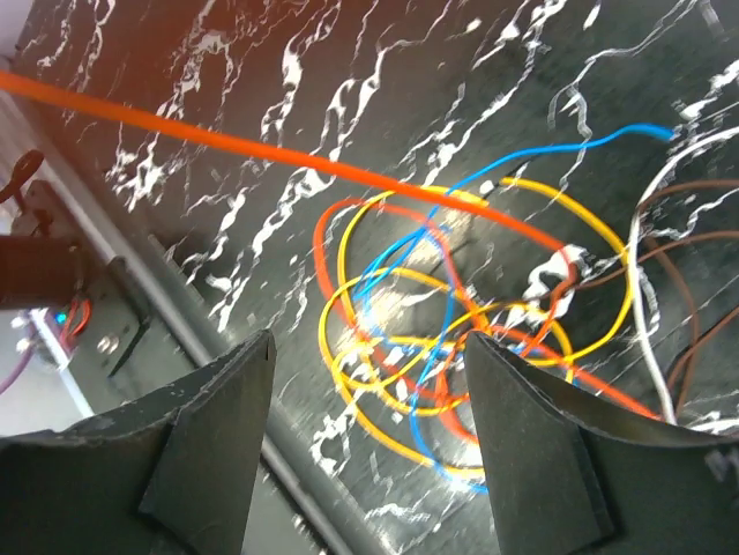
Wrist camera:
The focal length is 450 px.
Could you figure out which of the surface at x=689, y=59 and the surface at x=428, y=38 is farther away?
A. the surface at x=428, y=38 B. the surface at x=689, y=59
A

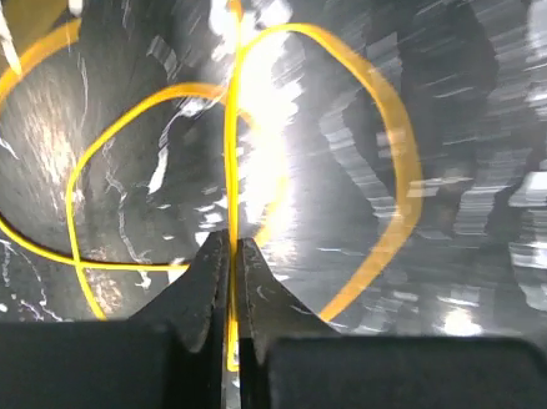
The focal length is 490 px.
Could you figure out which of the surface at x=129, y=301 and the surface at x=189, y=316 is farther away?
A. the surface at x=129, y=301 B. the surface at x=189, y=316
A

